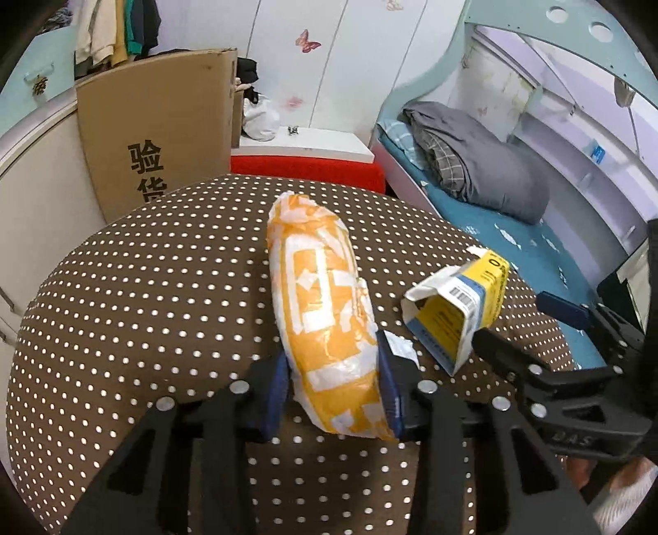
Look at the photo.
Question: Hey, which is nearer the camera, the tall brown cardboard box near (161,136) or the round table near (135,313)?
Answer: The round table

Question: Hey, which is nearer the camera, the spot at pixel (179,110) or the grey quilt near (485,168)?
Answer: The spot at pixel (179,110)

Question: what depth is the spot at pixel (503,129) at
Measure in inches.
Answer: About 54.0 inches

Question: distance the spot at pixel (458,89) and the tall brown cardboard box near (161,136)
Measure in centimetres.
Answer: About 161.4 centimetres

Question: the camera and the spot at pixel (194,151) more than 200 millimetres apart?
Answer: Yep

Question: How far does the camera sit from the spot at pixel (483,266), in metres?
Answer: About 0.169 metres

